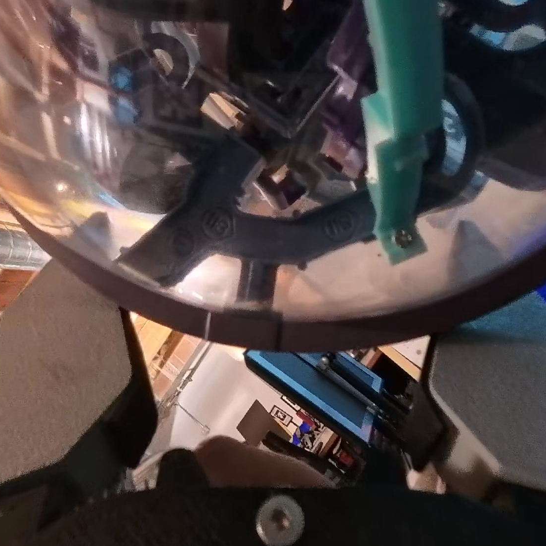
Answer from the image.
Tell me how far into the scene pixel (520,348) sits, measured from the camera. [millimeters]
78 millimetres
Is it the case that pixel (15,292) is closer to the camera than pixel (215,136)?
no
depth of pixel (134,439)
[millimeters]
74 millimetres
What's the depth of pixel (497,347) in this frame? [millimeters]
78 millimetres
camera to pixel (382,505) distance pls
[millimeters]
53 millimetres
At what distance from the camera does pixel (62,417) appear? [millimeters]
69 millimetres
